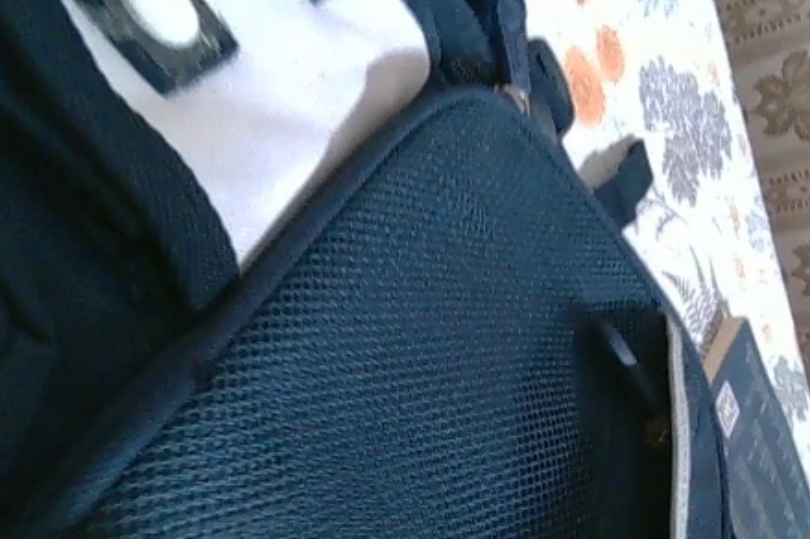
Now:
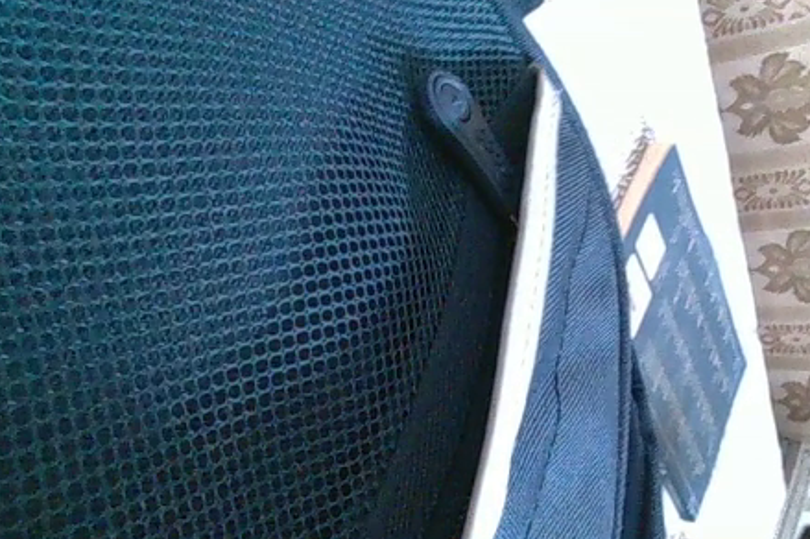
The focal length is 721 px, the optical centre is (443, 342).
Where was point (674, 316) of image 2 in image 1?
[749, 472]
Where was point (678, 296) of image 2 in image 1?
[752, 454]
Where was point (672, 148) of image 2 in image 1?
[744, 322]
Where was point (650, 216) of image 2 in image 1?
[726, 383]
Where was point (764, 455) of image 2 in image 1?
out of view
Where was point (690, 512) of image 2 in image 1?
out of view
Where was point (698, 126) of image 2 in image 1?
[765, 296]
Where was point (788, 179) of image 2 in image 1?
out of view
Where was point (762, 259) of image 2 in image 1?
out of view
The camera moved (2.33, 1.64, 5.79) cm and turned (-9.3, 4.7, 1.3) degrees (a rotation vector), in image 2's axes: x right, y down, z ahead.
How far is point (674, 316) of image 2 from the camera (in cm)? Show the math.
In image 1: (749, 472)
Lens distortion: small
Corrected for the turn = (749, 472) rotated by (9.3, -4.7, -1.3) degrees = (679, 345)
Shift in y = 345 - 316 = 29 px
Pixels from centre = 345 - 342 = 3 px
Depth = (focal length * move down - pixels from centre * move ahead) / shift = (721 * 1.64 - 3 * 5.79) / 29 = (1182.44 - 17.37) / 29 = 1165.07 / 29 = 40.2 cm
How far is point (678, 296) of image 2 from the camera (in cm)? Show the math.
In image 1: (752, 454)
Lens distortion: small
Corrected for the turn = (752, 454) rotated by (9.3, -4.7, -1.3) degrees = (682, 328)
Shift in y = 328 - 296 = 32 px
Pixels from centre = 328 - 342 = -14 px
Depth = (focal length * move down - pixels from centre * move ahead) / shift = (721 * 1.64 - (-14) * 5.79) / 32 = (1182.44 - (-81.06)) / 32 = 1263.5 / 32 = 39.5 cm
